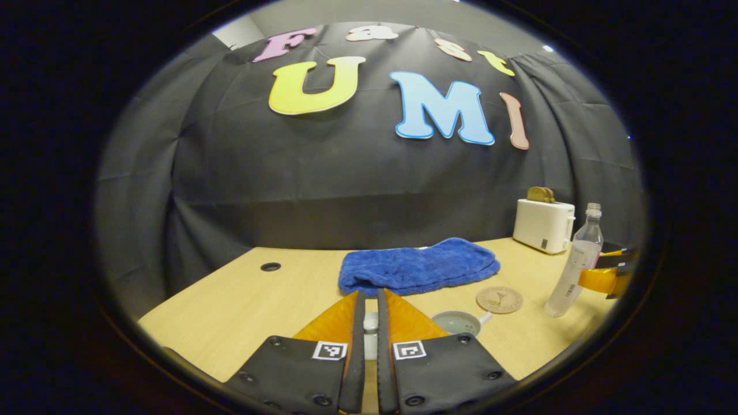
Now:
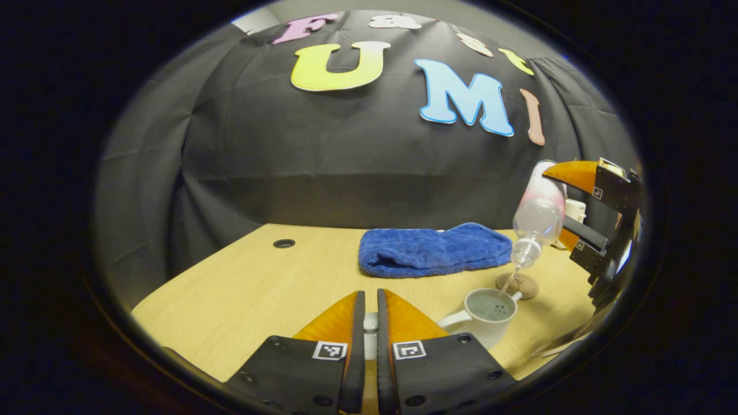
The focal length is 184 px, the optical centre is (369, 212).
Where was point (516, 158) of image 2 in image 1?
[498, 166]
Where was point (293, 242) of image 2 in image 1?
[279, 265]
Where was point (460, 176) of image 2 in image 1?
[441, 191]
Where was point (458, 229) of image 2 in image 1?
[440, 245]
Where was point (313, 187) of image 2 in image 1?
[296, 211]
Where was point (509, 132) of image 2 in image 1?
[490, 141]
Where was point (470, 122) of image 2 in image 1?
[448, 135]
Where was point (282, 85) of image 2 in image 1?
[261, 108]
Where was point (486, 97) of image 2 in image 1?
[464, 106]
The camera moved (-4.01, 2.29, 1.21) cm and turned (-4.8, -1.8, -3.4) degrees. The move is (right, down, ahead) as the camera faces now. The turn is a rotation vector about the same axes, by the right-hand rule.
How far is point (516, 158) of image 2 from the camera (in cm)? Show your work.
Same point in image 1: (498, 166)
Lens distortion: too large to triangulate
Estimated depth ~ 49.9 cm
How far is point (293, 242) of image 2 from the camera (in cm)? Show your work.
Same point in image 1: (279, 265)
Lens distortion: too large to triangulate
Estimated depth ~ 45.7 cm
